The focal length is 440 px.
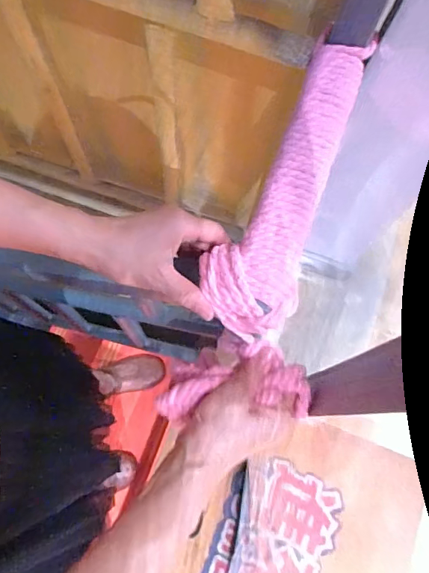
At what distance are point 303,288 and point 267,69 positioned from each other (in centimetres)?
61.7

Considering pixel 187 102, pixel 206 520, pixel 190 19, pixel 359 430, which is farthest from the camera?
pixel 359 430

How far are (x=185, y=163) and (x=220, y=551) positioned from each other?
32.38 inches

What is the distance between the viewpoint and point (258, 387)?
1.295 feet

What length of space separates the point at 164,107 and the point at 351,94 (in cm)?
33.7

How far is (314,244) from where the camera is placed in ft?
3.505

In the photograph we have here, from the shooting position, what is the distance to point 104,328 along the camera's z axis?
113.9 cm

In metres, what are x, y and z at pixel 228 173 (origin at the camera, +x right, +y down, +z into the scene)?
(0.027, -0.221, 0.869)

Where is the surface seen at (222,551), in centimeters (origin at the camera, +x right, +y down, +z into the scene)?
(1.7, 57.0, 95.3)

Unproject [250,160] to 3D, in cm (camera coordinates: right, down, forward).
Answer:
(6.6, -23.3, 81.9)

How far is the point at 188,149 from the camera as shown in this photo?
0.855 m

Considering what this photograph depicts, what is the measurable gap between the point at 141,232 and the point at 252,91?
0.388 m

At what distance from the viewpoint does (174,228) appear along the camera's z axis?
387mm

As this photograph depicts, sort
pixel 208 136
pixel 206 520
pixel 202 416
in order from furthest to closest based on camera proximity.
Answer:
pixel 206 520 → pixel 208 136 → pixel 202 416

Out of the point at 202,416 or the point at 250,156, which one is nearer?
the point at 202,416

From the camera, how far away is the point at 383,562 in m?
1.004

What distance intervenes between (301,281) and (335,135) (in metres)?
0.735

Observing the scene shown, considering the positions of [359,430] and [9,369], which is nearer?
[9,369]

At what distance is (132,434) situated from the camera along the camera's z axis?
4.096 feet

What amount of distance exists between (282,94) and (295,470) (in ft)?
2.587

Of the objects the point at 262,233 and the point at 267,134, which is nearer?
the point at 262,233

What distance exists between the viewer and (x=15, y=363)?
2.596 feet

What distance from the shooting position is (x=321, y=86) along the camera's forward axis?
430 mm
